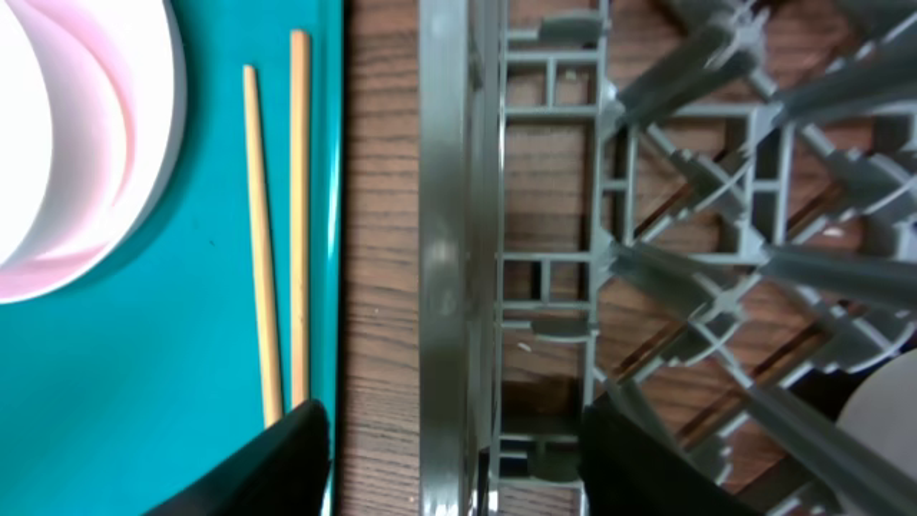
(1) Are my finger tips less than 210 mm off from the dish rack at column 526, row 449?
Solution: yes
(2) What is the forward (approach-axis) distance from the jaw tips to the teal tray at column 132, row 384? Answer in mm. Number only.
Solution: 95
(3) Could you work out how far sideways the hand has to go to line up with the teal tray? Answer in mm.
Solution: left 148
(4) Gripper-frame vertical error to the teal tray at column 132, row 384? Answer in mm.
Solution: down 70
